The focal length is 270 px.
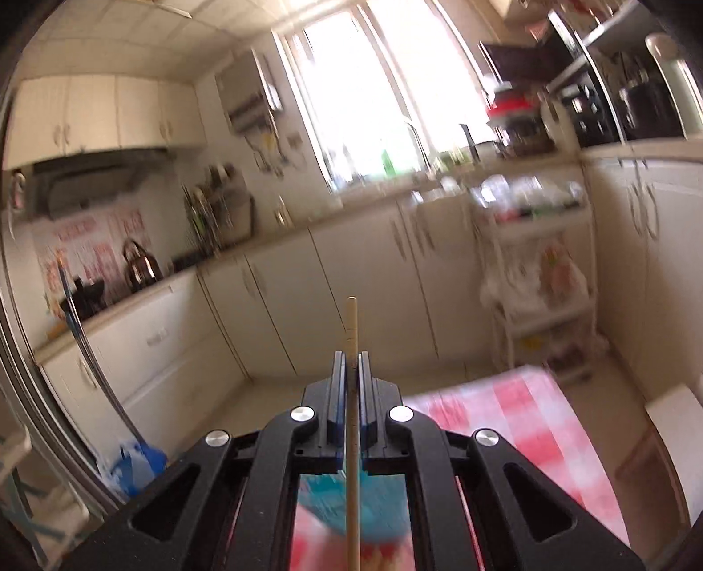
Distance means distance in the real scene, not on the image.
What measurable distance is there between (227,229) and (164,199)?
68.2cm

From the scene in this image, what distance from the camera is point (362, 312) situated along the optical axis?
1.162 m

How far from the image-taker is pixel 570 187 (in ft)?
1.891

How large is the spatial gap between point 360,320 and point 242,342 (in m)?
0.740

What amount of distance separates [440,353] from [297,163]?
135.5 centimetres

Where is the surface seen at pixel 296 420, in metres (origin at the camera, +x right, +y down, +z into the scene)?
(-0.017, 0.041, 0.075)

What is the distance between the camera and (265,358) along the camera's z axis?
4.732ft

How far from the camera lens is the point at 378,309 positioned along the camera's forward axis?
3.724 feet

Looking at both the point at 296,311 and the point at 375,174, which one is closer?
the point at 296,311

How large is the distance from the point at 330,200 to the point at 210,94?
1409 millimetres

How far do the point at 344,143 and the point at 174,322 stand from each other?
1410 mm

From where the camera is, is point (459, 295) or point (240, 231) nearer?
point (459, 295)

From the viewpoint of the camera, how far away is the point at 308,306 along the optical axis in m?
1.234

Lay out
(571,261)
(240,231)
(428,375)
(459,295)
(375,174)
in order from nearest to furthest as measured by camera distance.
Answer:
(571,261), (459,295), (428,375), (375,174), (240,231)

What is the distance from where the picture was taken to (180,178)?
5.923 ft

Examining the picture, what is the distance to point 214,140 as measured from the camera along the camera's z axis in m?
1.662

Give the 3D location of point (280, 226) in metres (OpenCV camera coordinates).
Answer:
(-0.440, -0.373, 1.651)

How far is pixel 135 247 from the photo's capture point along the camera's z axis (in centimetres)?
127.9

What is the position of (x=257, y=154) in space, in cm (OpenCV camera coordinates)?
(-62.6, -87.6, 160.8)

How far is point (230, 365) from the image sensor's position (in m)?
1.457

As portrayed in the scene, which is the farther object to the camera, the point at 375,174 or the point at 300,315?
the point at 375,174

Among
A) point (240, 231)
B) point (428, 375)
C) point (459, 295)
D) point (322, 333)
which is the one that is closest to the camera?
point (459, 295)

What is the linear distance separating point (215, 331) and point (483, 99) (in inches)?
79.69
